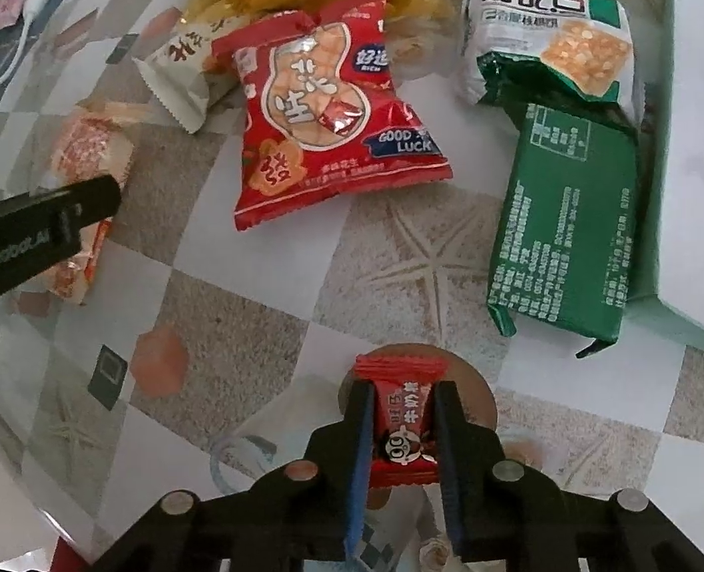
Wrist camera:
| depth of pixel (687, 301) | 4 in |
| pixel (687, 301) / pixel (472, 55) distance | 5 in |
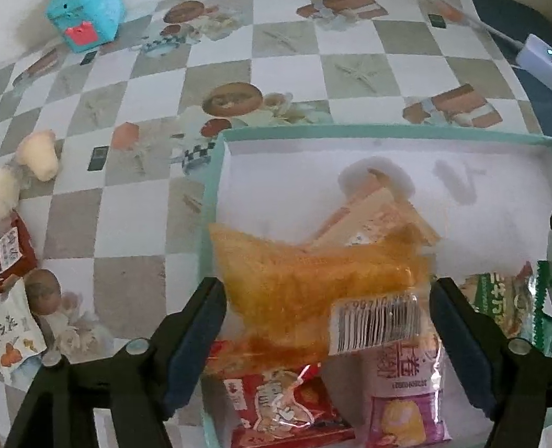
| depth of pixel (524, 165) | 9 in |
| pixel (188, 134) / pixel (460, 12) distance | 13 in |
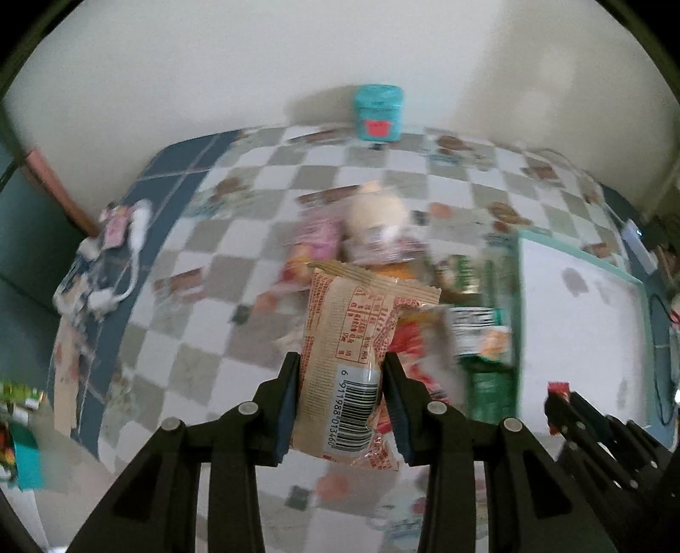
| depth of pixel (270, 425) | 3 in |
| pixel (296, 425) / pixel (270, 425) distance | 1 in |
